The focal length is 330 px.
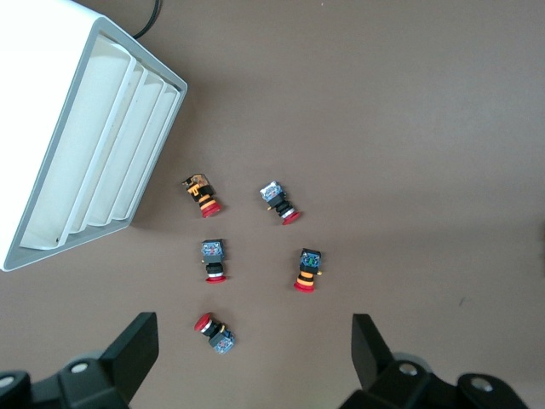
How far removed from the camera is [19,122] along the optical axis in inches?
12.93

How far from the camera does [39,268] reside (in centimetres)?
64.3

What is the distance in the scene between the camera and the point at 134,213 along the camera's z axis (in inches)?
24.51

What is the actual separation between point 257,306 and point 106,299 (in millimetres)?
300

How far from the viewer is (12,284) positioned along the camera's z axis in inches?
25.55

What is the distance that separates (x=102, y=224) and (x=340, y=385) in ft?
1.763

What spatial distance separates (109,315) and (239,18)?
0.613 meters

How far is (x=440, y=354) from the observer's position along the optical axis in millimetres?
639

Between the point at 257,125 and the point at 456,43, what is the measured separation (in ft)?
1.232

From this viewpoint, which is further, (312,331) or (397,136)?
(312,331)

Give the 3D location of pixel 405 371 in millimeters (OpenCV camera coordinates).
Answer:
(41, 51, 103)

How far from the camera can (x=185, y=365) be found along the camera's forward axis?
2.163 ft

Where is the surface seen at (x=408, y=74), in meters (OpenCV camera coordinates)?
(0.235, -0.235, 0.578)

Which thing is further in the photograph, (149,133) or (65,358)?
(65,358)

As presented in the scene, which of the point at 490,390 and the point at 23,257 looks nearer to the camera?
the point at 490,390

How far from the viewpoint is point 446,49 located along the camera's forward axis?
0.571 m

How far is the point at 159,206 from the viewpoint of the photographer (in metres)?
0.620

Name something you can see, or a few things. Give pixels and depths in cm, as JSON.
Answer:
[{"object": "red push buttons", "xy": [215, 333], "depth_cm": 63.0}]
